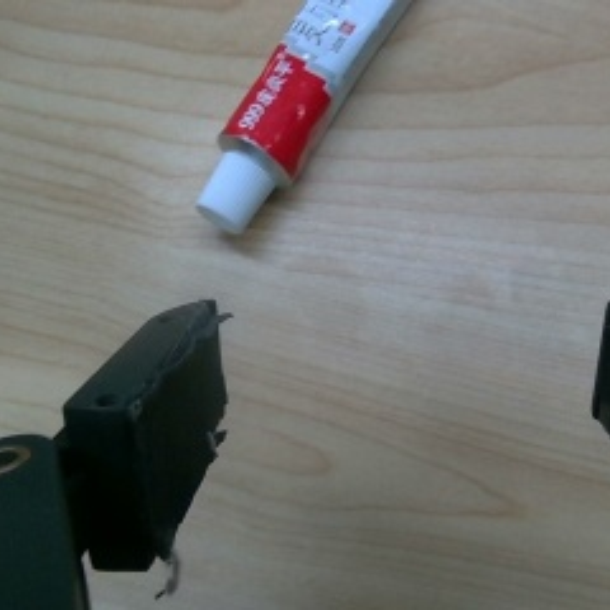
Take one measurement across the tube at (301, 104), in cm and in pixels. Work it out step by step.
True size: about 1.9 cm
Edge pixels: (261, 78), (329, 123)
Size in pixels = sqrt((329 - 261)^2 + (123 - 78)^2) = 82 px
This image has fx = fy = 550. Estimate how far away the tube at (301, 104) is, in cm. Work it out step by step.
Distance from the camera = focal length * true size / size in pixels = 550 * 1.9 / 82 = 12.7 cm
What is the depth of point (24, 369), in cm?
14.1
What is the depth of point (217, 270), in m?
0.147
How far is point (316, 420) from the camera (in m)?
0.141
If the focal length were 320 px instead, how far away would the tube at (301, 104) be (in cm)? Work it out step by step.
Distance from the camera = focal length * true size / size in pixels = 320 * 1.9 / 82 = 7.4 cm
